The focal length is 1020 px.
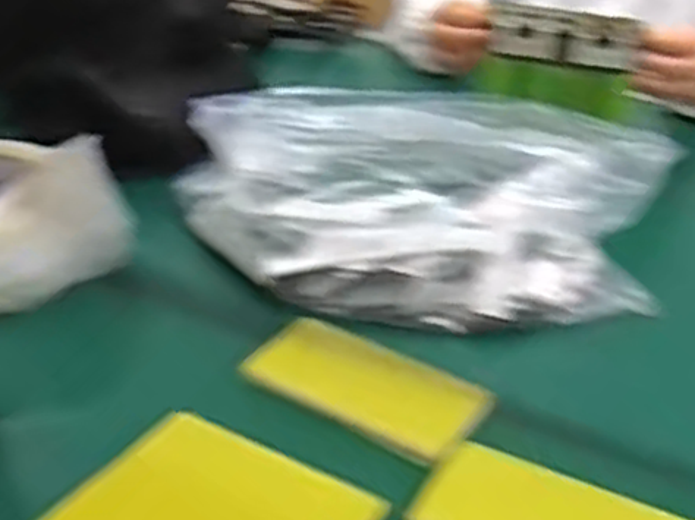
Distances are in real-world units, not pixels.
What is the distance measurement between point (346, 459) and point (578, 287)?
0.692 feet

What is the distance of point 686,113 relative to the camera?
1040mm

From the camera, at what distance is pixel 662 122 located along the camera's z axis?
1.09 meters

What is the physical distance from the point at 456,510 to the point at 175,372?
0.690ft

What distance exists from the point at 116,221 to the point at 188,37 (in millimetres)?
277

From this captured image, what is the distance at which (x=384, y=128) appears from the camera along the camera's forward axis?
0.79 metres

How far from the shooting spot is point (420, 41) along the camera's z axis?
1.16m

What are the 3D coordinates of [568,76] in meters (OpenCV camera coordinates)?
(0.190, -0.158, 0.855)

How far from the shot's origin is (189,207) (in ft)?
2.67

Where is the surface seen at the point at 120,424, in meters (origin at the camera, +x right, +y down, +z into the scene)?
(-0.138, 0.101, 0.650)

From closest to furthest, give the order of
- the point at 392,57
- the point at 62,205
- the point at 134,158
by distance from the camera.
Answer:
1. the point at 62,205
2. the point at 134,158
3. the point at 392,57

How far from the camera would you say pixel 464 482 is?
571 mm

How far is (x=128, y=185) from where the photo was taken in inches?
34.25

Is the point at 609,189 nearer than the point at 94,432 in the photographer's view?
No

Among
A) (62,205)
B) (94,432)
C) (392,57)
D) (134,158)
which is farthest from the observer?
(392,57)

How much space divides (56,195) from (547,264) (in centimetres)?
35.0

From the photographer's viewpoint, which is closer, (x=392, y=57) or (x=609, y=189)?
(x=609, y=189)

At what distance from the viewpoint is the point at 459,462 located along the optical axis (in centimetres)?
57.9

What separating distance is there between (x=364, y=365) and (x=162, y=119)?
1.069ft

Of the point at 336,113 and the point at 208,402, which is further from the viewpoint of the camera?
the point at 336,113

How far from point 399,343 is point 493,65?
0.29 meters

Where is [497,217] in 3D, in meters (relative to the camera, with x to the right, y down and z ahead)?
(0.112, -0.032, 0.744)

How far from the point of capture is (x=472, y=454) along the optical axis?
58.3 centimetres
